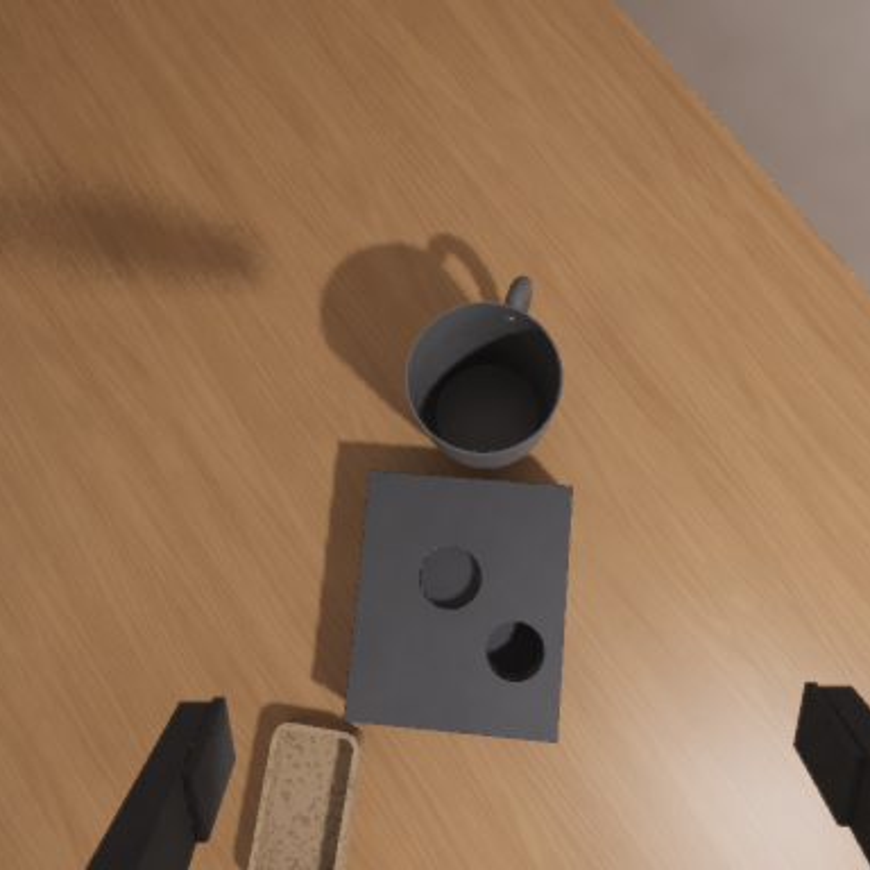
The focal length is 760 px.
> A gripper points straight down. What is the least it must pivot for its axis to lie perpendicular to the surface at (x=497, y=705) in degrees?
0
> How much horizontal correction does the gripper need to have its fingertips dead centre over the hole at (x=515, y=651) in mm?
14
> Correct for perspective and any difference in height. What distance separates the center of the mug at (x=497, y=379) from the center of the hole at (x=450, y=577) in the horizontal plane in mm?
95
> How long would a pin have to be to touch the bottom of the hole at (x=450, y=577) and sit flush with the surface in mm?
9
